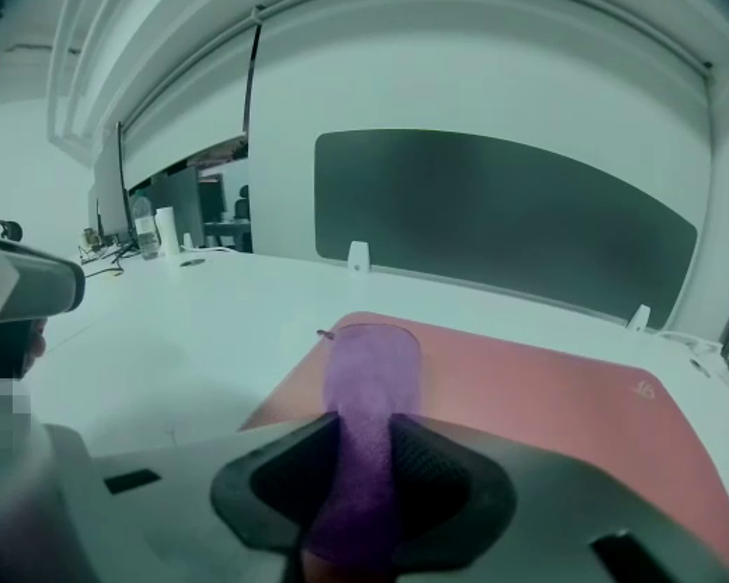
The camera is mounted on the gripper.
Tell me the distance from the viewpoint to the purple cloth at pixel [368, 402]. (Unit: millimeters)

104 mm

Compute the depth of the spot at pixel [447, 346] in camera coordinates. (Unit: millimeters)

196 mm

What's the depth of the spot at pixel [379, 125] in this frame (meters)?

0.528 m

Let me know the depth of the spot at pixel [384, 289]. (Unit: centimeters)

32.9 cm

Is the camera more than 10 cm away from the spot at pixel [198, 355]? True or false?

true

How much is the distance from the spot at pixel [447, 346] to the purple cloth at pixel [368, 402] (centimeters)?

12.2 cm

